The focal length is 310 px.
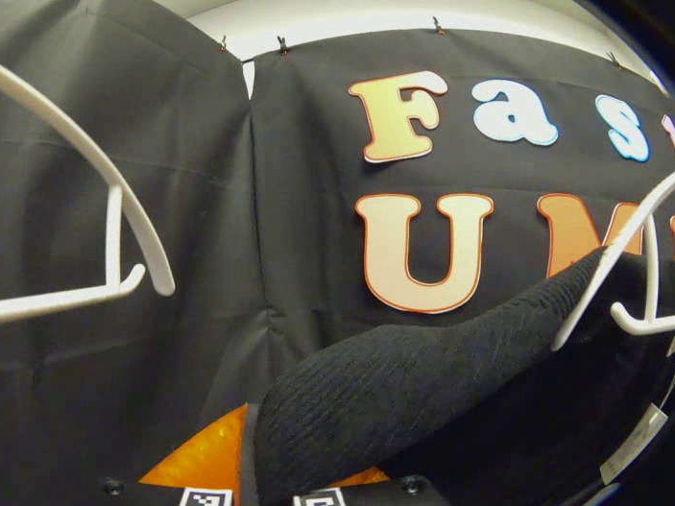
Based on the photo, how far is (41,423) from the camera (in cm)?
22.7

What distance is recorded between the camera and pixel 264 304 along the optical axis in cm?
81.4

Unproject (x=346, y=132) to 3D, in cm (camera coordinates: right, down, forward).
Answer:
(3.8, -36.6, 76.9)

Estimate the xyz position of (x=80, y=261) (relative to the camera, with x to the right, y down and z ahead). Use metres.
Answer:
(-0.383, 0.012, 0.343)

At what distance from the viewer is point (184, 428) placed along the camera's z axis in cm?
51.7

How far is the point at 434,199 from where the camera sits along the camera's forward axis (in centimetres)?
68.4

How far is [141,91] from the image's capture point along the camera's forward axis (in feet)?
1.522

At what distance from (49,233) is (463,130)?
2.888ft

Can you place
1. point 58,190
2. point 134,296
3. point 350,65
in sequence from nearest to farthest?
point 58,190, point 134,296, point 350,65

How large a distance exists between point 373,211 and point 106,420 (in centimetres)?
76.0

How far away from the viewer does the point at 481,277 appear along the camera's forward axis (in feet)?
2.125

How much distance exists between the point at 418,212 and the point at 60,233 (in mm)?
704

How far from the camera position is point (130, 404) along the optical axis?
1.309 feet

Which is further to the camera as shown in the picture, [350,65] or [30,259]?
[350,65]

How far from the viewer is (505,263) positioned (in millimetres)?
636

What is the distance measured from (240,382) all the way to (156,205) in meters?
0.527

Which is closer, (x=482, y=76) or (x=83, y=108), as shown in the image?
(x=83, y=108)
